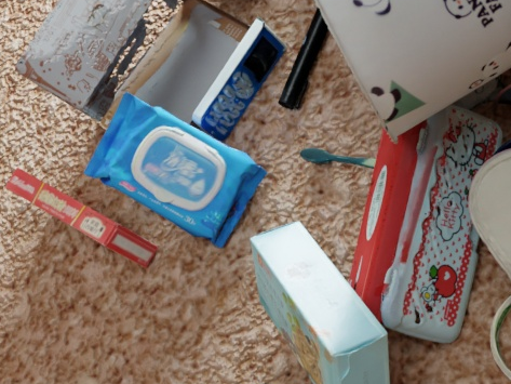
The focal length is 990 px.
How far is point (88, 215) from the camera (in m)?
0.981
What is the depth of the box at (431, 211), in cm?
86.7
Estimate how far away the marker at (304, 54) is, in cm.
100.9
